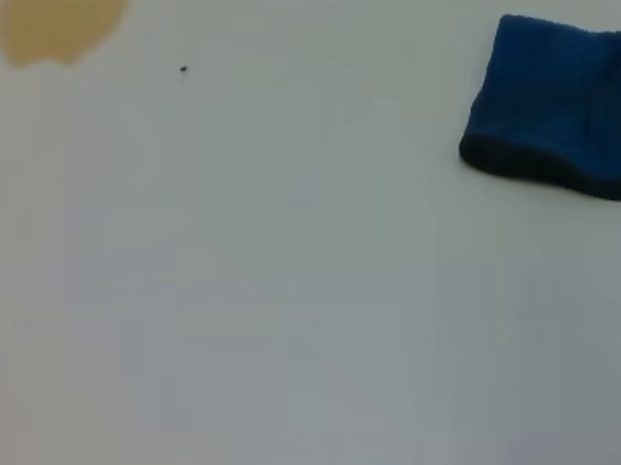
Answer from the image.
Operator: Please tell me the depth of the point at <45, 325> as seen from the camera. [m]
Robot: 0.53 m
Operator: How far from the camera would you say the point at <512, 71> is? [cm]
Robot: 58 cm
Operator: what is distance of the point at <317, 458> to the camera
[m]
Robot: 0.48 m
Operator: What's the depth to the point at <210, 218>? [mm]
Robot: 552 mm
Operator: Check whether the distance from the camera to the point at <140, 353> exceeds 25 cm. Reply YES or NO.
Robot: YES
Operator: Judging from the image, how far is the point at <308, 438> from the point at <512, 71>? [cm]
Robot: 23 cm
